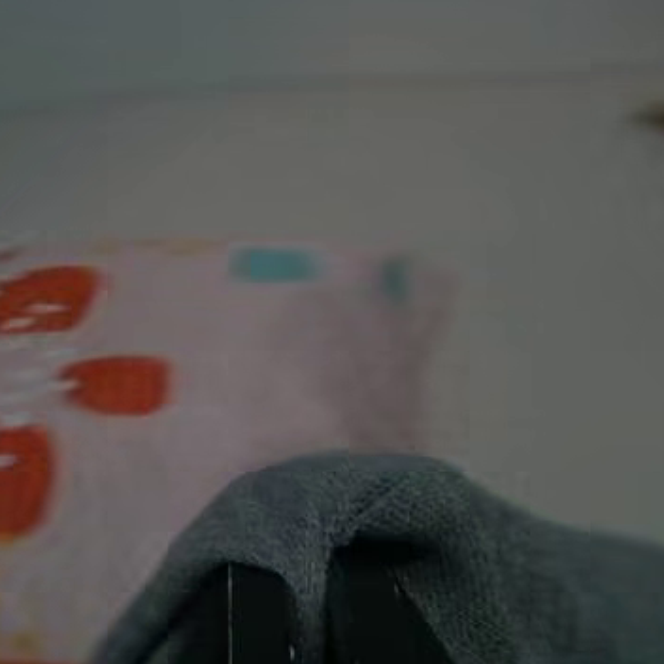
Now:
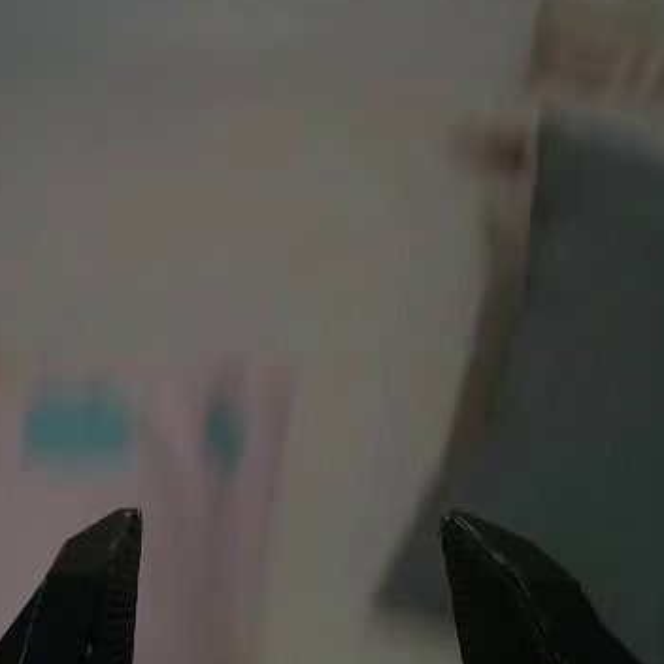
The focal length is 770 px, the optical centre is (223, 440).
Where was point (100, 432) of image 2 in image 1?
[307, 270]
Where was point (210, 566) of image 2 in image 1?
[394, 392]
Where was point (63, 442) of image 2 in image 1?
[278, 272]
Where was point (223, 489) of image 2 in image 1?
[408, 346]
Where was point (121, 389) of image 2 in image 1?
[324, 251]
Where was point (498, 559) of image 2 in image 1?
on the gripper
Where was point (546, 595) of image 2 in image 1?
on the gripper
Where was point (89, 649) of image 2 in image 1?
on the gripper
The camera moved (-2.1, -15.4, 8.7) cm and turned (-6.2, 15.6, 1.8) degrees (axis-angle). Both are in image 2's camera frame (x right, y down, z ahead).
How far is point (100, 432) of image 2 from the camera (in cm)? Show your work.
Match in image 1: (307, 270)
Lens distortion: small
With the camera's turn undone = (307, 270) rotated by (6.2, -15.6, -1.8) degrees = (88, 178)
Disparity in y = 178 - 432 = -254 px
Pixels from centre = 178 - 440 = -262 px
Depth = (focal length · move down - pixels from centre · move ahead) / disparity = (770 · (-15.4) - (-262) · 8.7) / (-254) = (-11858 - (-2279.4)) / (-254) = -9578.6 / (-254) = 37.7 cm
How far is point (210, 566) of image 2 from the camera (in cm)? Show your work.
Match in image 1: (394, 392)
Lens distortion: small
With the camera's turn undone = (394, 392) rotated by (6.2, -15.6, -1.8) degrees = (179, 307)
Disparity in y = 307 - 566 = -259 px
Pixels from centre = 307 - 440 = -133 px
Depth = (focal length · move down - pixels from centre · move ahead) / disparity = (770 · (-15.4) - (-133) · 8.7) / (-259) = (-11858 - (-1157.1)) / (-259) = -10700.9 / (-259) = 41.3 cm
